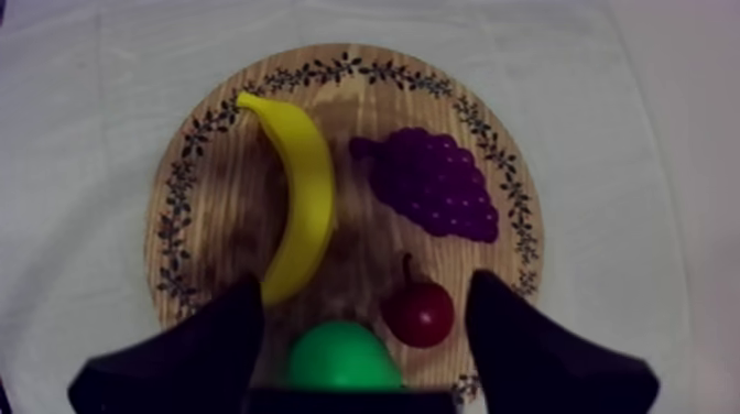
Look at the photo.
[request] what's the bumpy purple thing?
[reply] it's a bunch of grapes, probably a toy one.
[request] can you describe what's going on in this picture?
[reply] a round wooden board with a dark leafy border sits on a white cloth, seen from above. on it are a yellow banana, a bunch of purple grapes, a small red fruit with a stem and a smooth green object. the dark gripper fingers show at the bottom of the view.
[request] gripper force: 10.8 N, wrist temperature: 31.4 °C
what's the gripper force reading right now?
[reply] the gripper force is 10.8 N.
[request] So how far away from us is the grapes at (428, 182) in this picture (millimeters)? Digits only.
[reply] 281
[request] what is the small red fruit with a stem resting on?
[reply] the round wooden board
